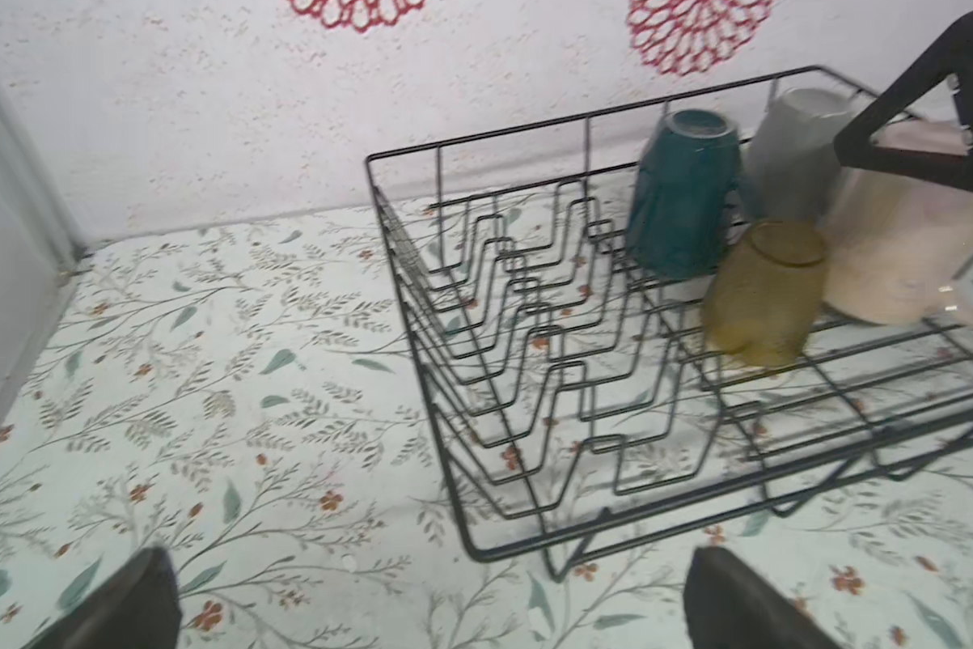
- Taking image rows numbered from the top, is the row of the amber tumbler minus the row of the dark teal mug negative or positive?
- Positive
- If the camera had to dodge the amber tumbler, which way should it dodge, left or right?
- Left
